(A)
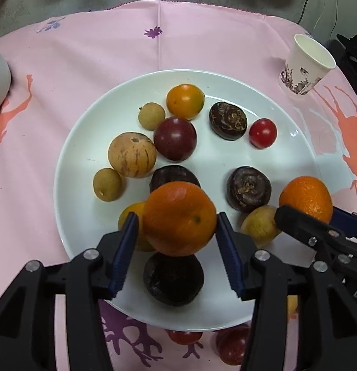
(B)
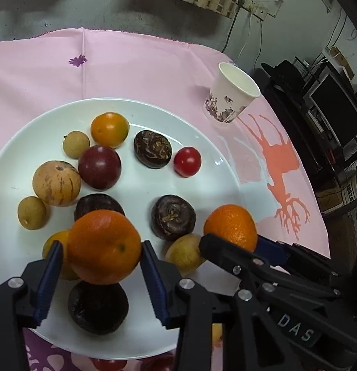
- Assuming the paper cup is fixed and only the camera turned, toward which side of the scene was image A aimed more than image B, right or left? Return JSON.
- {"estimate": "left"}
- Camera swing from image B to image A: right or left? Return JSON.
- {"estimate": "left"}
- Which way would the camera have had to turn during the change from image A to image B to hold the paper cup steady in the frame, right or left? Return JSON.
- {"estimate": "left"}
